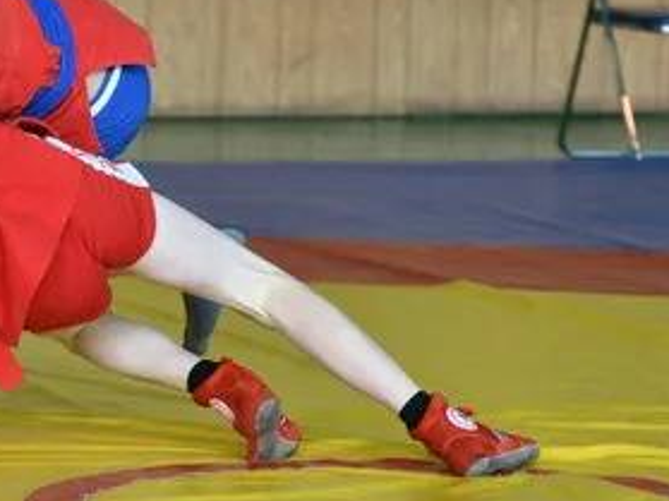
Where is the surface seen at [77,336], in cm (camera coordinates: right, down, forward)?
(-37, 12, 650)

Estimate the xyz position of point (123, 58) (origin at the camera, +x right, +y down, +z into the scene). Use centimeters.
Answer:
(-31, -28, 663)

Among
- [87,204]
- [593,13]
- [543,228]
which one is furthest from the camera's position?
[593,13]

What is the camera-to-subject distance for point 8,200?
19.6 feet

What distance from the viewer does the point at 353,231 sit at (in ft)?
35.9

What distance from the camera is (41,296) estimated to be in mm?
6131

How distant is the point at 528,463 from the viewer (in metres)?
5.97

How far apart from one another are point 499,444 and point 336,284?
315cm

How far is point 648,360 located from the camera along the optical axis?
758 centimetres

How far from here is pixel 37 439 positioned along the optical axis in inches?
247

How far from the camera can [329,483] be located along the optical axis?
19.1 feet

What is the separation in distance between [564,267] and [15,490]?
4.14 meters

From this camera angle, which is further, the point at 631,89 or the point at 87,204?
the point at 631,89

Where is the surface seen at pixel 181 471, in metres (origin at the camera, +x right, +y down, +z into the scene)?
(-0.20, 0.29, 5.92)

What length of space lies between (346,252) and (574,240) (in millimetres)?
850

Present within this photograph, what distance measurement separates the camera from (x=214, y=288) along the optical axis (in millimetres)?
6221

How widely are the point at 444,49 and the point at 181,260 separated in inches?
411

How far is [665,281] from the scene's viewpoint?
30.5ft

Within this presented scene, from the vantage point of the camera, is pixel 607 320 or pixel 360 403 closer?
pixel 360 403

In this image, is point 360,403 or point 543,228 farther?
point 543,228

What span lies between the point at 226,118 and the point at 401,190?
392cm

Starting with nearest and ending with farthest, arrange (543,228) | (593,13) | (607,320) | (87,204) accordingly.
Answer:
1. (87,204)
2. (607,320)
3. (543,228)
4. (593,13)

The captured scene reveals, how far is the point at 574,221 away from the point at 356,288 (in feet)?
8.10
